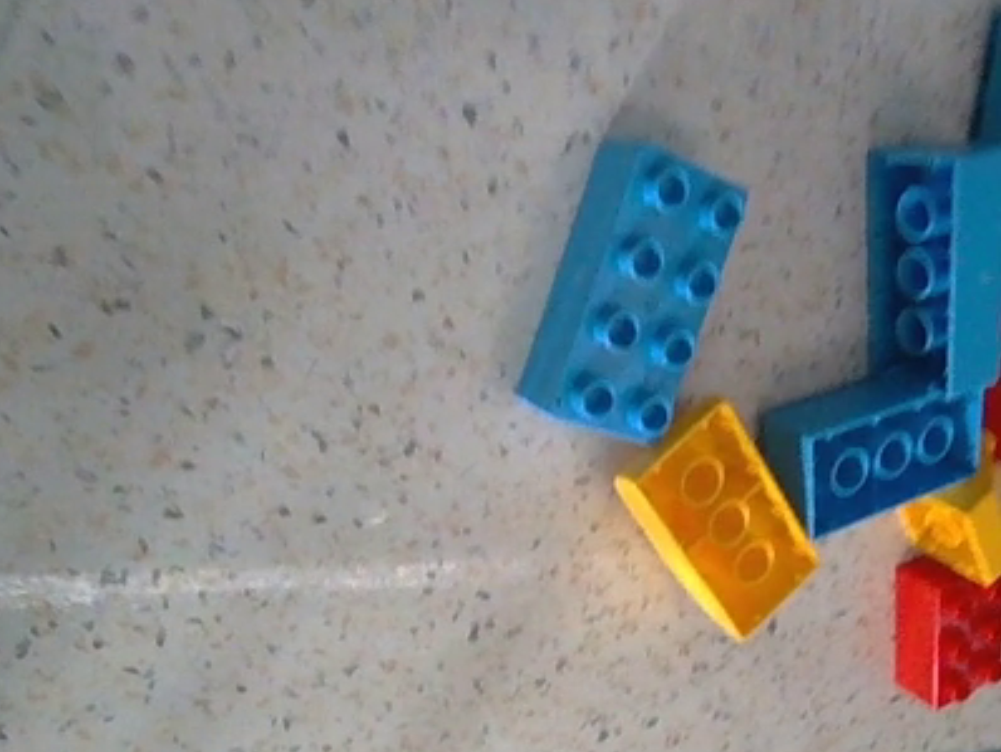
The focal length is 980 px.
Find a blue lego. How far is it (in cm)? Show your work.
Pixel: (657, 222)
Endpoints: (589, 425), (678, 160)
Size in the image = √((678 − 589)² + (425 − 160)²) = 280 px
True size ≈ 6.0 cm
Depth = focal length × true size / size in the image = 980 × 6.0 / 280 = 21.0 cm
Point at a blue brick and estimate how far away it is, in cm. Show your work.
Pixel: (936, 202)
Endpoints: (939, 149), (939, 386)
Size in the image = 386 − 149 = 237 px
True size ≈ 6.5 cm
Depth = focal length × true size / size in the image = 980 × 6.5 / 237 = 26.9 cm
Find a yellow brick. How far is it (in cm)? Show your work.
Pixel: (707, 504)
Endpoints: (664, 562), (775, 488)
Size in the image = √((775 − 664)² + (562 − 488)²) = 133 px
True size ≈ 3.5 cm
Depth = focal length × true size / size in the image = 980 × 3.5 / 133 = 25.8 cm
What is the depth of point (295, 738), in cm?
23.5
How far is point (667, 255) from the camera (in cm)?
22.0
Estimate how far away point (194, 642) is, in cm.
21.5
